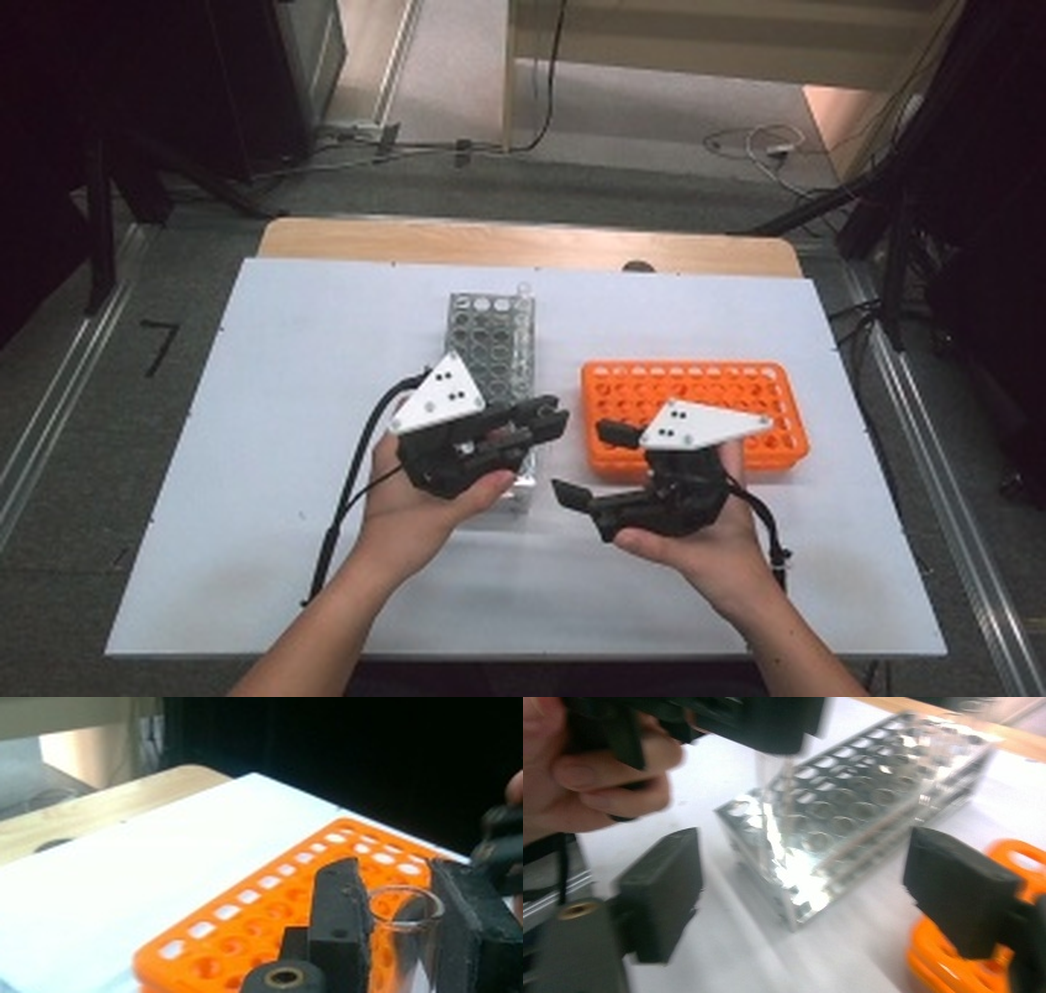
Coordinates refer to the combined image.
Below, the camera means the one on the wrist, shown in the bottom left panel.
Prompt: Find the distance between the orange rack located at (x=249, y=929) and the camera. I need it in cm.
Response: That's 30.2cm.

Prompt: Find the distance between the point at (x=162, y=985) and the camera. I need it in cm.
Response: That's 26.3cm.

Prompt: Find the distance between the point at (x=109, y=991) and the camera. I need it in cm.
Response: That's 31.3cm.

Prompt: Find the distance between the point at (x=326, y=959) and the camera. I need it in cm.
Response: That's 8.0cm.

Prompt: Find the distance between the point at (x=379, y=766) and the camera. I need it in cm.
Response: That's 121.9cm.

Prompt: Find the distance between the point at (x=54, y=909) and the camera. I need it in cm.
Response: That's 38.0cm.

